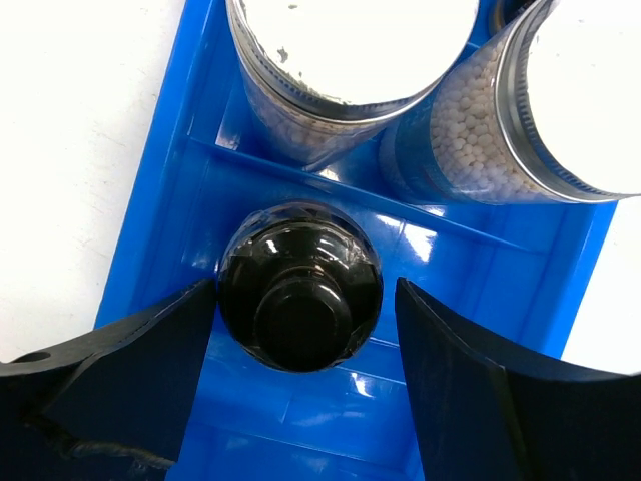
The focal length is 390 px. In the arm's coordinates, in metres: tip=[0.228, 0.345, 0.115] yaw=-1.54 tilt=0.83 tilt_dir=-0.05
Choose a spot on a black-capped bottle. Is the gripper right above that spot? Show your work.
Black-capped bottle: at (299, 300)
Spot straight below the gripper: (304, 290)
Offset right in the image ~ -0.004 m
Offset up in the image ~ 0.006 m, after correcting for the viewing angle (in raw pixels, the point is below the landing spot)
Image right, in the arm's axes = (cos(yaw), sin(yaw)) = (cos(-1.54), sin(-1.54)) = (0.031, -1.000)
Image up, in the arm's axes = (-sin(yaw), cos(yaw)) = (1.000, 0.031)
Move = offset right * image right + offset up * image up = -0.004 * (0.031, -1.000) + 0.006 * (1.000, 0.031) = (0.006, 0.004) m
Goal = tip + move = (0.228, 0.345) + (0.006, 0.004) = (0.234, 0.349) m
Length of the move = sqrt(0.006**2 + 0.004**2) = 0.007 m
Lined up (within 0.02 m)? 0.007 < 0.02, so yes
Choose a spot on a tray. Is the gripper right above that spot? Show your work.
Tray: at (165, 169)
Spot straight below the gripper: (304, 290)
Offset right in the image ~ -0.054 m
Offset up in the image ~ 0.046 m
Image right, in the arm's axes = (cos(yaw), sin(yaw)) = (cos(-1.54), sin(-1.54)) = (0.031, -1.000)
Image up, in the arm's axes = (-sin(yaw), cos(yaw)) = (1.000, 0.031)
Move = offset right * image right + offset up * image up = -0.054 * (0.031, -1.000) + 0.046 * (1.000, 0.031) = (0.044, 0.055) m
Goal = tip + move = (0.228, 0.345) + (0.044, 0.055) = (0.272, 0.400) m
Length of the move = sqrt(0.044**2 + 0.055**2) = 0.070 m
Lined up (within 0.02 m)? 0.070 >= 0.02, so no
